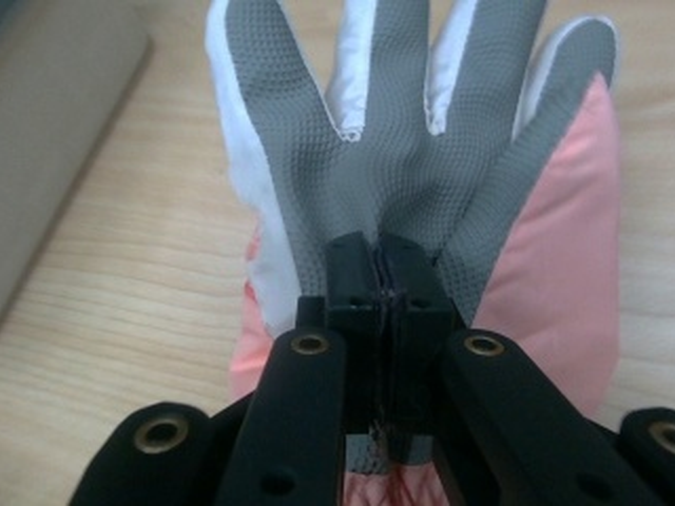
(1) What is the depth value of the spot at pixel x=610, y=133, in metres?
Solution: 0.127 metres.
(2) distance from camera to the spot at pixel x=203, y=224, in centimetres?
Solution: 21.4 centimetres.
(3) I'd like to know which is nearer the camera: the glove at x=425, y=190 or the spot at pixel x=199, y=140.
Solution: The glove at x=425, y=190.
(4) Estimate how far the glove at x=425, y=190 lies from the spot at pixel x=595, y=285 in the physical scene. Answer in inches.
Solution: 2.1 inches.
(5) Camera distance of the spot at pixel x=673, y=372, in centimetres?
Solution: 14.3 centimetres.
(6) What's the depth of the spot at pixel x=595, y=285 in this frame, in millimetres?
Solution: 128 millimetres.
